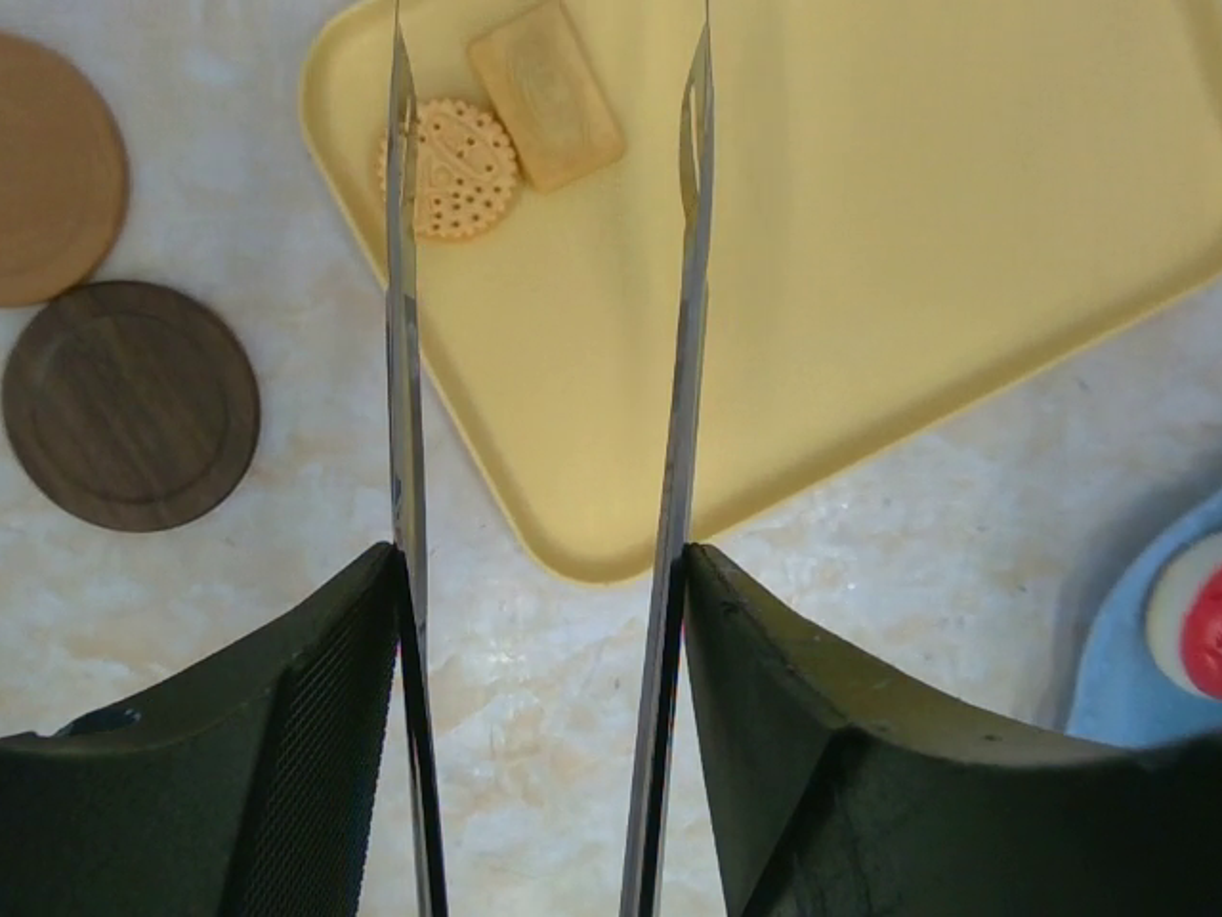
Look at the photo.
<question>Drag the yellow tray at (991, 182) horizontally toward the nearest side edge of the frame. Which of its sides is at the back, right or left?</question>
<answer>Left.</answer>
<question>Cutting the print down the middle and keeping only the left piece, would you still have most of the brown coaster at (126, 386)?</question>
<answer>Yes.</answer>
